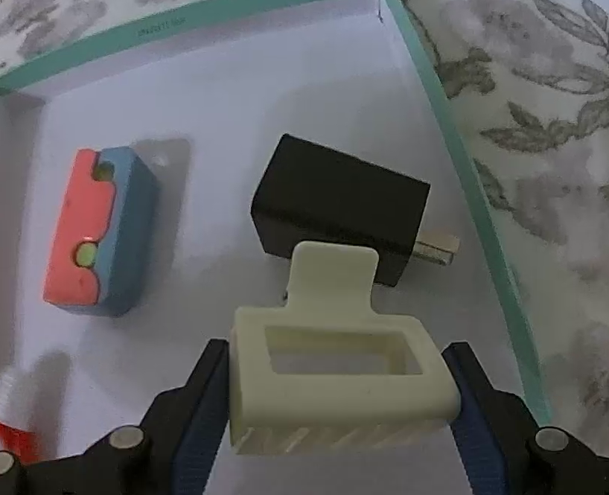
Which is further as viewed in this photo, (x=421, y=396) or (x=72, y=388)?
(x=72, y=388)

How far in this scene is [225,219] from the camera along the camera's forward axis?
0.186 metres

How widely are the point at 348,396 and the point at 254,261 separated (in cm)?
9.3

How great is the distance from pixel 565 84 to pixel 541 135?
0.134 feet

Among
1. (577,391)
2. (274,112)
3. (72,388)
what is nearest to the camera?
(577,391)

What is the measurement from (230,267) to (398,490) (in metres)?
0.105

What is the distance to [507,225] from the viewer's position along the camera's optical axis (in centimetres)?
17.3

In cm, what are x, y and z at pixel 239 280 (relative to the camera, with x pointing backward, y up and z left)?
(-17.6, -1.3, 2.5)

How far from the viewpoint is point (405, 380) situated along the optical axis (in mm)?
98

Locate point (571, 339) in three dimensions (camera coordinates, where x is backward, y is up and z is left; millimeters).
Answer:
(-153, -36, -102)

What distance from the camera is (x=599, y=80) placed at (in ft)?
0.640

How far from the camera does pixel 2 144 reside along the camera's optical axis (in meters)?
0.218

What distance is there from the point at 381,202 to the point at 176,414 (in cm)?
8.6

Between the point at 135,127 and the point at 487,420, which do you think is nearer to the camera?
the point at 487,420

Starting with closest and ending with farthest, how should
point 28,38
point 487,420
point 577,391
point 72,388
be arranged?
point 487,420, point 577,391, point 72,388, point 28,38

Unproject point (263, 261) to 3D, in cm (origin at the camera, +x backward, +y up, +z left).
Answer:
(-17.8, -0.6, 1.6)

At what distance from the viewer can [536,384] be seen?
0.128m

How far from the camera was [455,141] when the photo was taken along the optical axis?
160 mm

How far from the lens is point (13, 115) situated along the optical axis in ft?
0.740

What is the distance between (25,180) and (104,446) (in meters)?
0.188

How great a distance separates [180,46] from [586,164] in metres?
0.212

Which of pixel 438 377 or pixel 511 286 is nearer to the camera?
pixel 438 377

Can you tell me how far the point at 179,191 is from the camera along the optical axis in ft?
0.636
